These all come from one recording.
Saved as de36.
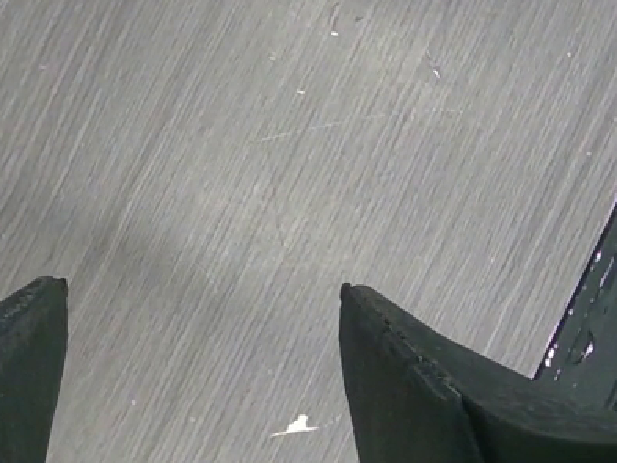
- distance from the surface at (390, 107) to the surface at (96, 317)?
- Approximately 0.180 m.
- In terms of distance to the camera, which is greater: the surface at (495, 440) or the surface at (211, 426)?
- It's the surface at (211, 426).
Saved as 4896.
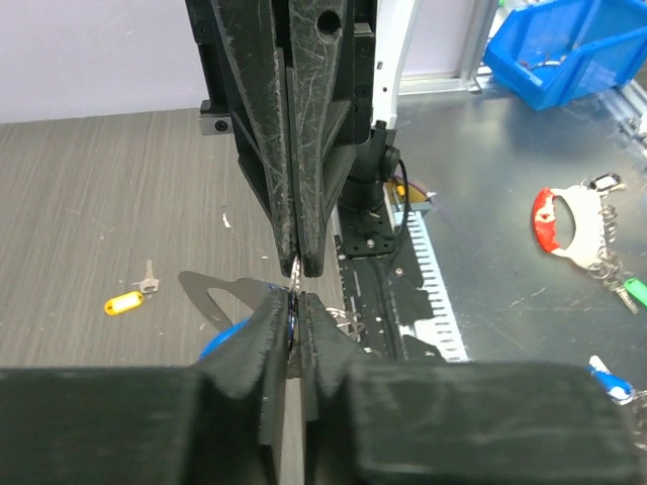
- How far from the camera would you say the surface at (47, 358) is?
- It's 0.498 m away.
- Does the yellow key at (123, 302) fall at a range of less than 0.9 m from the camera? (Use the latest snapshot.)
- Yes
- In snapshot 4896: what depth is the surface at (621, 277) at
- It's roughly 0.568 m from the lens.
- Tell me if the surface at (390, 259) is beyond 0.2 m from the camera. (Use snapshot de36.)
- Yes
